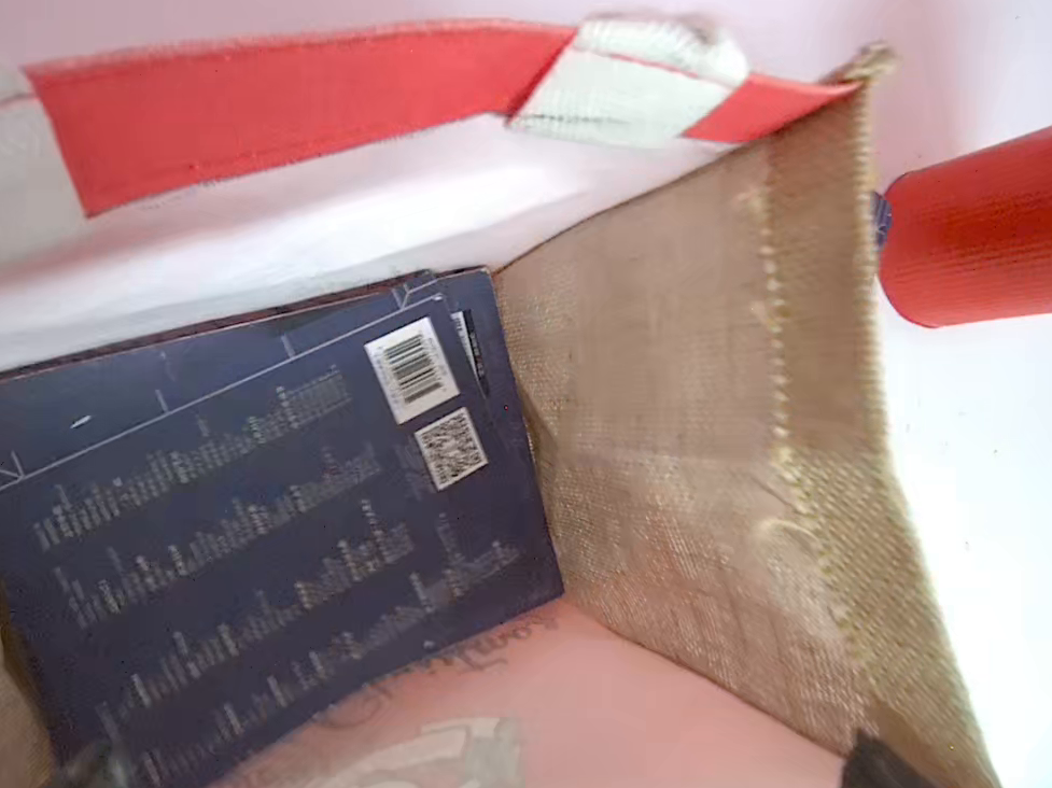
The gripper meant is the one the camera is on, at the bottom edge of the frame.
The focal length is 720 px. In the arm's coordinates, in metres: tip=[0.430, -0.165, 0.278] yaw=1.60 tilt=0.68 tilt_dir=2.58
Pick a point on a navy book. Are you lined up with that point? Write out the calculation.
Navy book: pixel (254, 504)
Where the gripper would land, going straight down: (260, 557)
Gap right in the image ≈ -0.003 m
Gap up in the image ≈ 0.020 m
Image right, in the arm's axes = (cos(yaw), sin(yaw)) = (cos(1.60), sin(1.60)) = (-0.029, 1.000)
Image up, in the arm's axes = (-sin(yaw), cos(yaw)) = (-1.000, -0.029)
Move = gap right · image right + gap up · image up = -0.003 · (-0.029, 1.000) + 0.020 · (-1.000, -0.029) = (-0.020, -0.004) m
Goal = tip + move = (0.430, -0.165) + (-0.020, -0.004) = (0.410, -0.169) m
Length of the move = √((-0.020)² + (-0.004)²) = 0.02040 m
Lined up (within 0.02 m)? 0.02040 ≥ 0.02, so no
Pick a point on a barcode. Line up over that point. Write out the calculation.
Barcode: pixel (405, 355)
Where the gripper would land, going straight down: (260, 557)
Gap right in the image ≈ 0.056 m
Gap up in the image ≈ 0.076 m
Image right, in the arm's axes = (cos(yaw), sin(yaw)) = (cos(1.60), sin(1.60)) = (-0.029, 1.000)
Image up, in the arm's axes = (-sin(yaw), cos(yaw)) = (-1.000, -0.029)
Move = gap right · image right + gap up · image up = 0.056 · (-0.029, 1.000) + 0.076 · (-1.000, -0.029) = (-0.078, 0.054) m
Goal = tip + move = (0.430, -0.165) + (-0.078, 0.054) = (0.352, -0.111) m
Length of the move = √((-0.078)² + 0.054²) = 0.095 m
Lined up already (within 0.02 m)? 0.095 ≥ 0.02, so no
